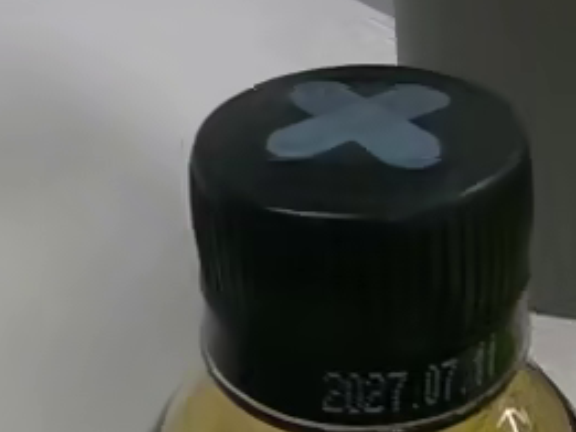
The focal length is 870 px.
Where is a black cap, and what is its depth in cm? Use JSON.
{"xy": [345, 243], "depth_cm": 6.8}
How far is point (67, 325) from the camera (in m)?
0.390
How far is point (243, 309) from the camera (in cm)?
7.7
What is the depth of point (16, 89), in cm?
59.8
